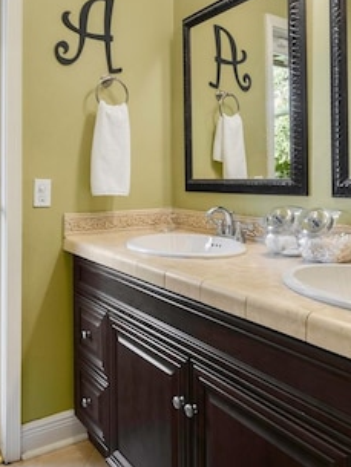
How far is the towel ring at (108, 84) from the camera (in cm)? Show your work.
Edges: (95, 90), (129, 91)
Actual size ≈ 15.7 cm
Apparent size = √((129 - 95)² + (91 - 90)²) = 34 px
Focal length ≈ 440 px
Depth = focal length × actual size / apparent size = 440 × 15.7 / 34 = 203.2 cm
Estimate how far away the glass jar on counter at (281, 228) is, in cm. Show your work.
Edges: (285, 206), (285, 256)
Actual size ≈ 16.9 cm
Apparent size = 256 - 206 = 50 px
Depth = focal length × actual size / apparent size = 440 × 16.9 / 50 = 148.7 cm
